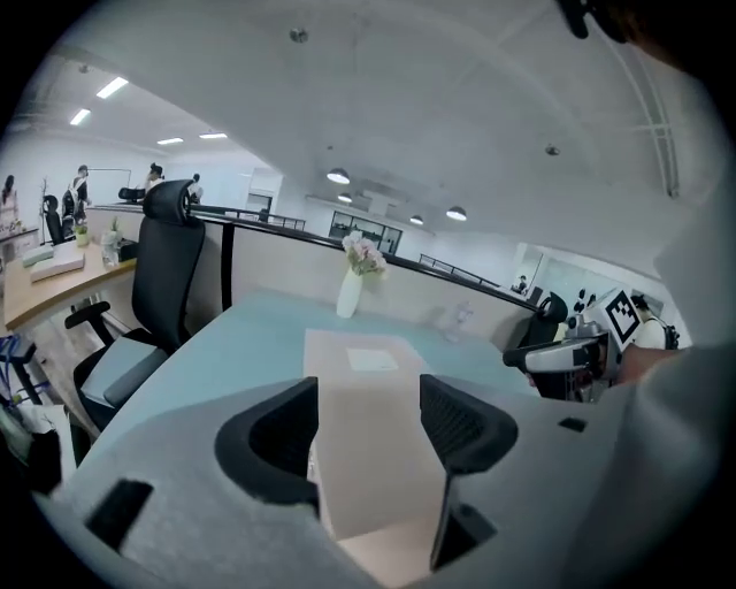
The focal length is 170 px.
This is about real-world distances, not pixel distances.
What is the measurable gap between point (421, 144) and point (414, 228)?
3887 millimetres

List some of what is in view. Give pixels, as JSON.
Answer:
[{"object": "top box", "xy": [361, 403]}]

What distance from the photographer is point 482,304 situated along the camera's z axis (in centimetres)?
80.4

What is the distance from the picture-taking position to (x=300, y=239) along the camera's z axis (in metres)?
0.62

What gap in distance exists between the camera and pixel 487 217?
4.09 m

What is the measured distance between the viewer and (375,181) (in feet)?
16.29

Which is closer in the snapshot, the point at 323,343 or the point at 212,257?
the point at 323,343

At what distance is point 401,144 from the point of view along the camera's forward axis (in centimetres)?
300.3

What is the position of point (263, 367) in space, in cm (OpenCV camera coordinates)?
(-22.9, 16.8, 33.3)

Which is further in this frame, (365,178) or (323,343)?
(365,178)

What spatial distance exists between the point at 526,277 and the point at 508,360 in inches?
200.85

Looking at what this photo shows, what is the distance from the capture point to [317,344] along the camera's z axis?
309 millimetres

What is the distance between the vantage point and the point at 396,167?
12.957ft

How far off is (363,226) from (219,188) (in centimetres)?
510.7

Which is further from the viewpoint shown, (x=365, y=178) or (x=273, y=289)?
(x=365, y=178)

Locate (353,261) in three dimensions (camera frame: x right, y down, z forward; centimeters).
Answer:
(-4.6, -10.1, 56.9)

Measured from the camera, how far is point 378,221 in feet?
21.77

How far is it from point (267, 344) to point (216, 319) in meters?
0.19
